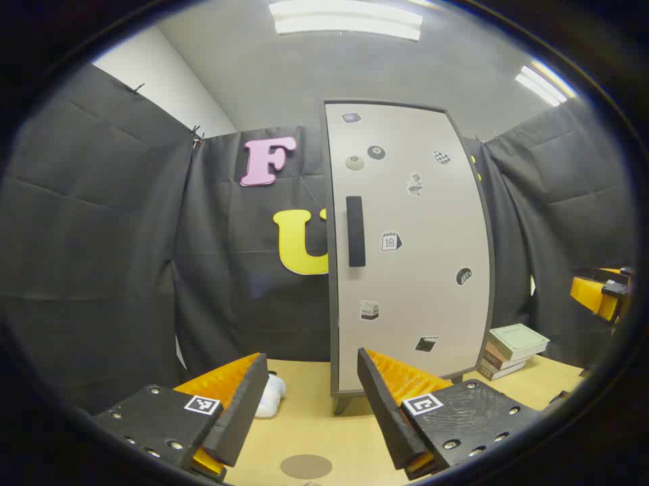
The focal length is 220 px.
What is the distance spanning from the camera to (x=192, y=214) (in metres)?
0.984

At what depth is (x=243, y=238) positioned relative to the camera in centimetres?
98.5

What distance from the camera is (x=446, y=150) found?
18.56 inches

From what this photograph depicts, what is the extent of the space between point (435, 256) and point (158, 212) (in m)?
1.179

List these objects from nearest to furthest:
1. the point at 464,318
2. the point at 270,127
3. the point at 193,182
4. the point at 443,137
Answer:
the point at 464,318, the point at 443,137, the point at 193,182, the point at 270,127

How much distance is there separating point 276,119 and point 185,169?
7.071ft

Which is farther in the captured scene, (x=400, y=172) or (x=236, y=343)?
(x=236, y=343)

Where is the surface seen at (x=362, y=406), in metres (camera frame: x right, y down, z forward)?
(0.130, 0.573, 0.481)

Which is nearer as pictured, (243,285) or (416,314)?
(416,314)

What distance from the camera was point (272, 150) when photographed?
3.767 ft

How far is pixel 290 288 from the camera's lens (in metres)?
0.929

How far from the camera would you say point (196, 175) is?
3.405ft

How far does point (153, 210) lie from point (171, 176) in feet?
0.897

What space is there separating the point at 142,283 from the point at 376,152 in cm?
106.0

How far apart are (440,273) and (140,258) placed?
111.8cm

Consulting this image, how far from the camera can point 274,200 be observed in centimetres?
104.3

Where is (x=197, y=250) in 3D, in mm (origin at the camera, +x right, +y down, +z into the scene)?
(-634, 38, 951)

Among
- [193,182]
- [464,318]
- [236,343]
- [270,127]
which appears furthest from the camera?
[270,127]

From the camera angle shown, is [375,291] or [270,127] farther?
[270,127]

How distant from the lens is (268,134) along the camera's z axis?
3.856ft

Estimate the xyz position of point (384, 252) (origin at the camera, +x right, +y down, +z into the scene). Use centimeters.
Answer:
(12.5, 2.3, 43.9)

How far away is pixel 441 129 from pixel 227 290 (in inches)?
44.21

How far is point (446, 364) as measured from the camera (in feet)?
1.297
